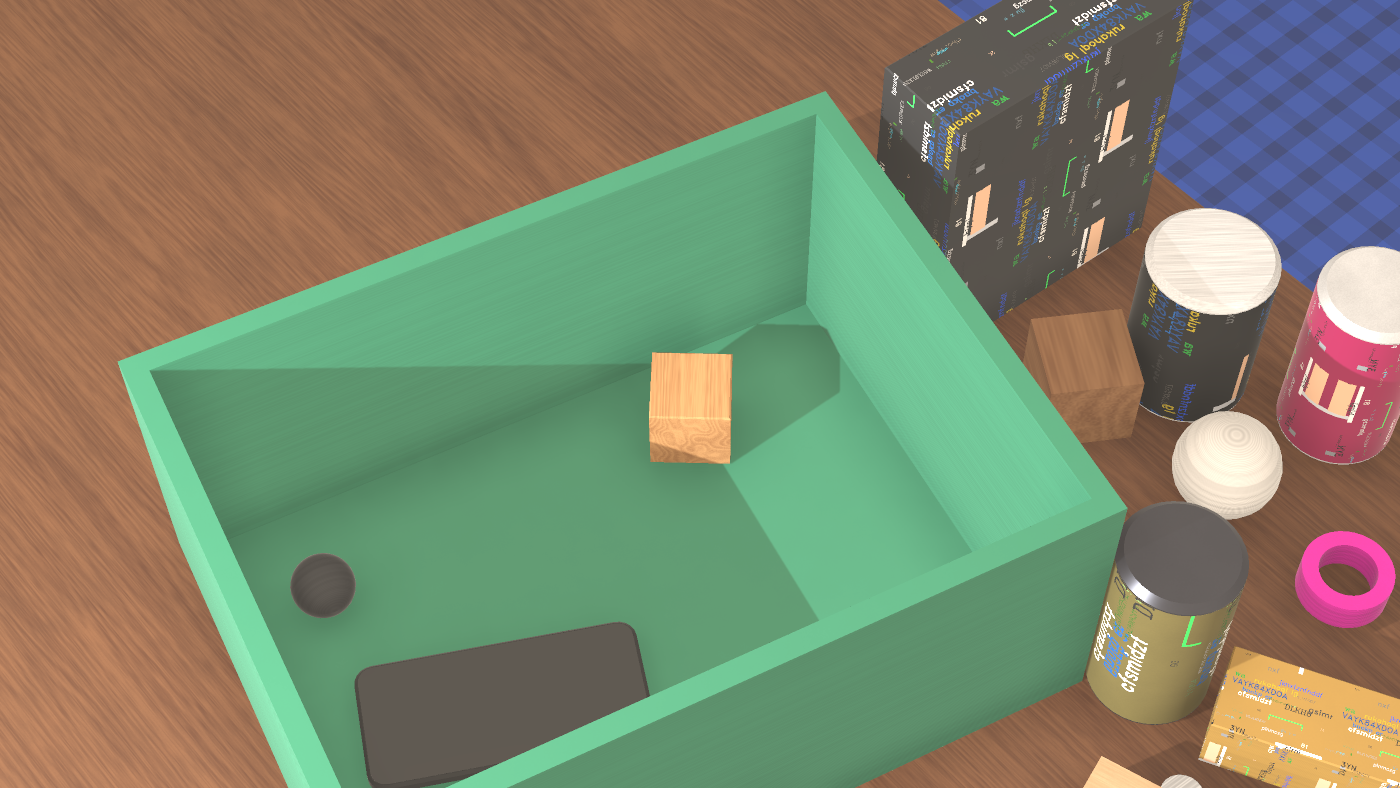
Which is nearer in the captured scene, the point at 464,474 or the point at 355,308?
the point at 355,308

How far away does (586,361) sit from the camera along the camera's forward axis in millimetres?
1357

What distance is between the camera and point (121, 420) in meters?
1.375

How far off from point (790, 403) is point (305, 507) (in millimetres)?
281

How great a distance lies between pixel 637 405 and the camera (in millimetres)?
1376

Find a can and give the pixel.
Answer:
(1166,611)

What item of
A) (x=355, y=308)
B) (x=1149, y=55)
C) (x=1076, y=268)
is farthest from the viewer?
(x=1076, y=268)

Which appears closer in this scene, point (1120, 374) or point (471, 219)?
point (1120, 374)

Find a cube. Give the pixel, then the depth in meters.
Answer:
(690, 408), 1.320 meters

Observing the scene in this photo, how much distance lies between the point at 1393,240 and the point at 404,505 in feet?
4.939

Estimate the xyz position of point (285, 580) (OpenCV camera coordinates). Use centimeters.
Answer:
(-22.7, 10.2, 130.9)

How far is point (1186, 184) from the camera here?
101.22 inches

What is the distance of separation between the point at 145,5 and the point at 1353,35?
1.584 metres

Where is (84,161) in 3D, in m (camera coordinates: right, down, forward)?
(-0.383, -0.145, 1.489)

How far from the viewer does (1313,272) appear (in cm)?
250.1

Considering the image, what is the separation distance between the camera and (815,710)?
1144mm

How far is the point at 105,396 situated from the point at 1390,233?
158.0cm

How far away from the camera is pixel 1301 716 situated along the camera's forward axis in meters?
1.217

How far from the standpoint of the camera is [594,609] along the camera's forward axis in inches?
51.09
